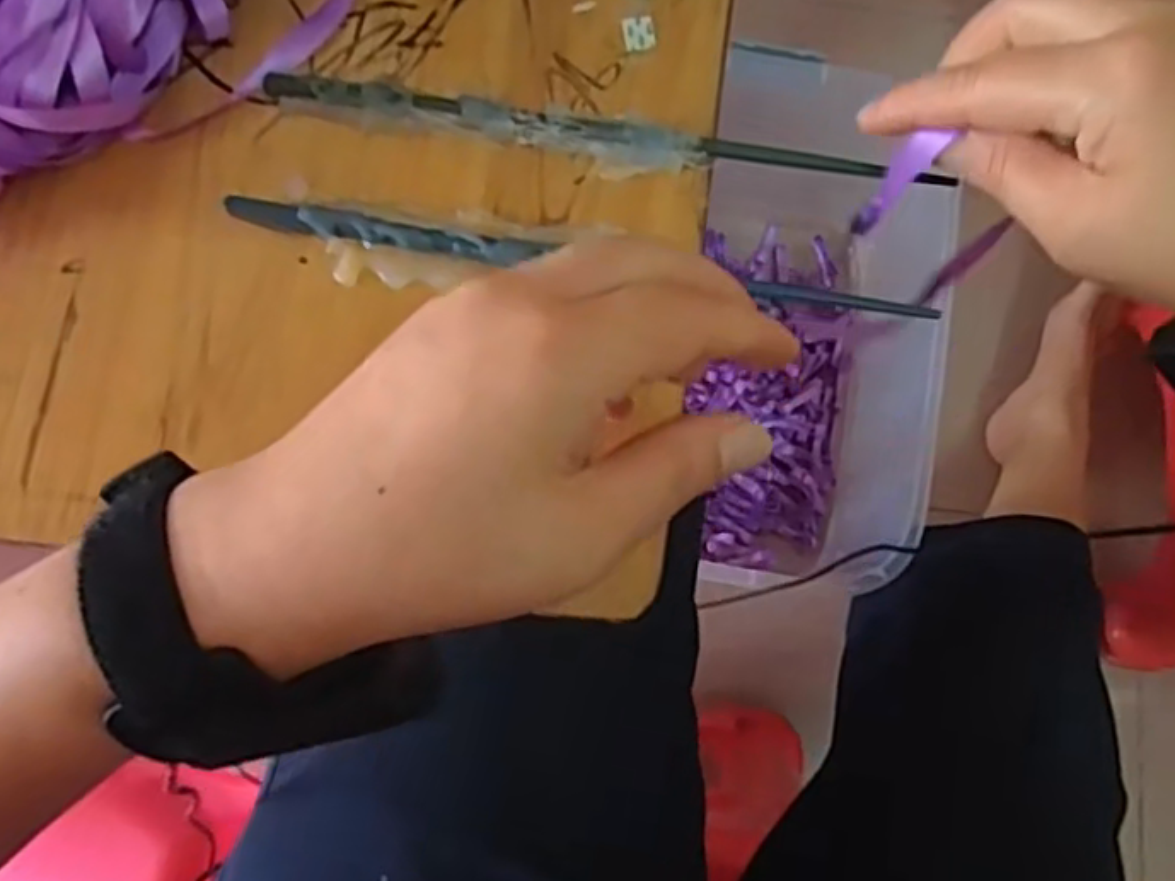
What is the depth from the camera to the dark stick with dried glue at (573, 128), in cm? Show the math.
Edge pixels: (263, 89), (875, 176)
Actual size parallel to the image plane ≈ 21.4 cm
Apparent size = √((875 - 263)² + (176 - 89)²) = 618 px
Focal length ≈ 1000 px
Depth = focal length × actual size / apparent size = 1000 × 21.4 / 618 = 34.6 cm
